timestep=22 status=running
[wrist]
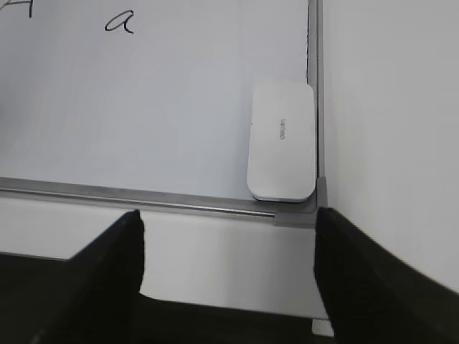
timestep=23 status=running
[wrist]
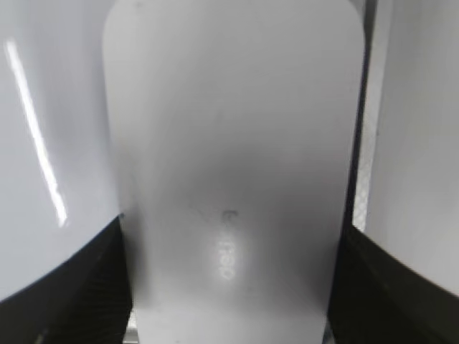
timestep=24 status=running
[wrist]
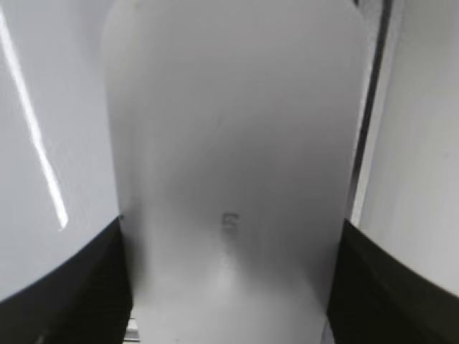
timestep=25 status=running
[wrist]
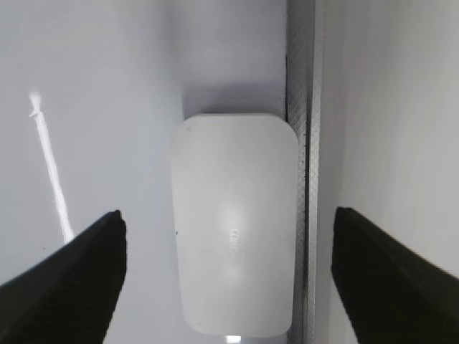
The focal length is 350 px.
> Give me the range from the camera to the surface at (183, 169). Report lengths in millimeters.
190 mm.
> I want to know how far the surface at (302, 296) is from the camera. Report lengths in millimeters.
242 mm.
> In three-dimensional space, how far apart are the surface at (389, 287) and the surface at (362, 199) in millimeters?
138 mm.
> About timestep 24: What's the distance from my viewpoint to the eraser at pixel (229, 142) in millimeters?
93 mm.
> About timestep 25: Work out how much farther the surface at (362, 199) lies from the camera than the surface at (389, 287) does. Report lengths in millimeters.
131 mm.
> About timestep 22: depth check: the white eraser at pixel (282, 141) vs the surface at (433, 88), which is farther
The surface at (433, 88).
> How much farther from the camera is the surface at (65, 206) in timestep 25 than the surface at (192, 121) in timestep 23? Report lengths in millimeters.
146 mm.
